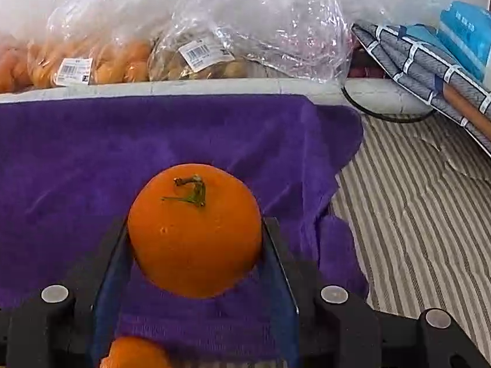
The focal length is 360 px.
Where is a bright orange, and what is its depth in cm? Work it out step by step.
Location: (195, 218)
Edge pixels: (132, 249), (259, 212)
Size in pixels = √((259 − 132)² + (249 − 212)²) = 132 px
Actual size ≈ 3.9 cm
Depth = focal length × actual size ÷ size in pixels = 360 × 3.9 ÷ 132 = 10.6 cm
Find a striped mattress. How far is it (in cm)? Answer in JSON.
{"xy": [444, 231], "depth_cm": 21.2}
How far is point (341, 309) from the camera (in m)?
0.068
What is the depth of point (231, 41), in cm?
34.5
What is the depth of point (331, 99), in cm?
31.5
